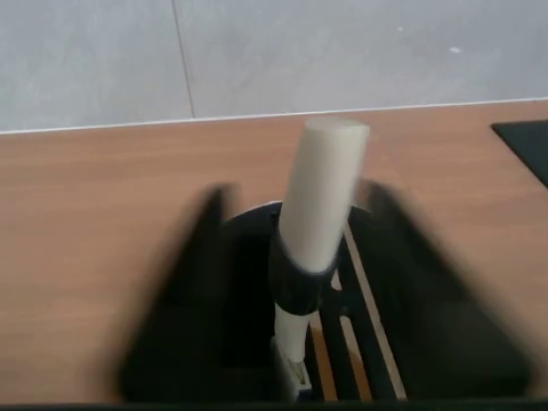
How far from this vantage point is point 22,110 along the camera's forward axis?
627 mm

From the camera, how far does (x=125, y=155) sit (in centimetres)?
56.7

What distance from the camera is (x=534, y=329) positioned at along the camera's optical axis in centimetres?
38.5

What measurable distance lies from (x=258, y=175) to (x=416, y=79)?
1.179 ft

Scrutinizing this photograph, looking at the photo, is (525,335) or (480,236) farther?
(480,236)

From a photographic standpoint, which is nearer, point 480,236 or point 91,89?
point 480,236

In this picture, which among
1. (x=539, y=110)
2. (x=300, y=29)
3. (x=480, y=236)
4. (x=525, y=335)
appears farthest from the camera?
(x=539, y=110)

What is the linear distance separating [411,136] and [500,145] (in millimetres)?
149

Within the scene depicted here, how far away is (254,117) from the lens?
0.667 meters

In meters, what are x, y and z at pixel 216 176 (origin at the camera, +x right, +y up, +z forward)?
(-0.084, 0.041, 0.537)

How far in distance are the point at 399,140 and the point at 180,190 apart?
1.203 ft

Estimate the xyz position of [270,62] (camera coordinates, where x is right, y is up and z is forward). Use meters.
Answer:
(-0.007, 0.236, 0.619)

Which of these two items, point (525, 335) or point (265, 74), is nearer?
point (525, 335)

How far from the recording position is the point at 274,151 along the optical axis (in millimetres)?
588

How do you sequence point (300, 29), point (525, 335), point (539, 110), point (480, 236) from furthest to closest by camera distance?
point (539, 110) → point (300, 29) → point (480, 236) → point (525, 335)

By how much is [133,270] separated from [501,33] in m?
0.690

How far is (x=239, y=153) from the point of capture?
0.579 m

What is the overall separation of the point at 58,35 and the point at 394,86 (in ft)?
1.821

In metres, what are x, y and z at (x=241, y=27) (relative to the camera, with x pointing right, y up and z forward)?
(-0.051, 0.273, 0.576)

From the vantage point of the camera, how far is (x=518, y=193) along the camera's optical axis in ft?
1.782

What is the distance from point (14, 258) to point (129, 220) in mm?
132

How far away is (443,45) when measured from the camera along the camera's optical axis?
0.635 m

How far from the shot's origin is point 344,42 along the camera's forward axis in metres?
0.611
